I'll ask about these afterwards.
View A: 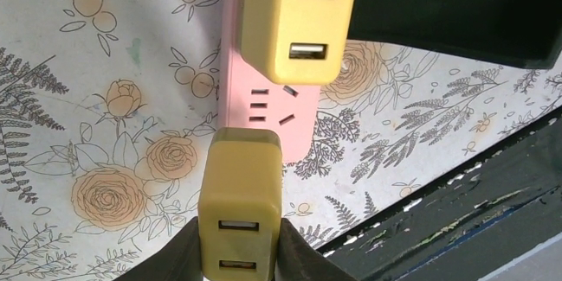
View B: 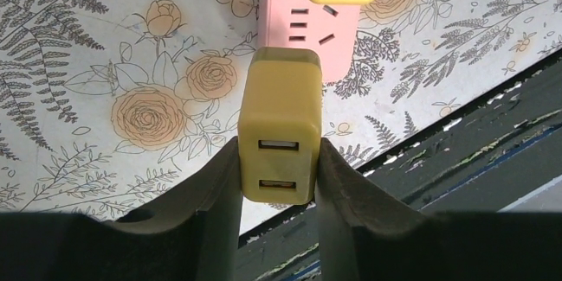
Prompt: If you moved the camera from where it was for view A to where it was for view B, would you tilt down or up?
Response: down

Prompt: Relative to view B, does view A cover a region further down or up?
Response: up

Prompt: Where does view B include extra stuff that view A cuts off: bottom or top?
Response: bottom

